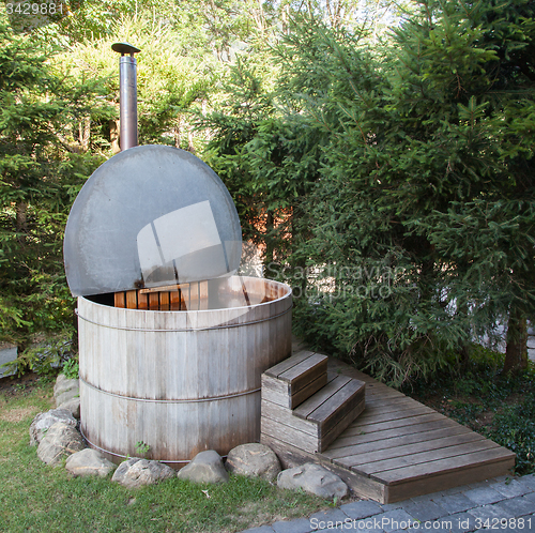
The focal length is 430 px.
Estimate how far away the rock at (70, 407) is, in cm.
466.8
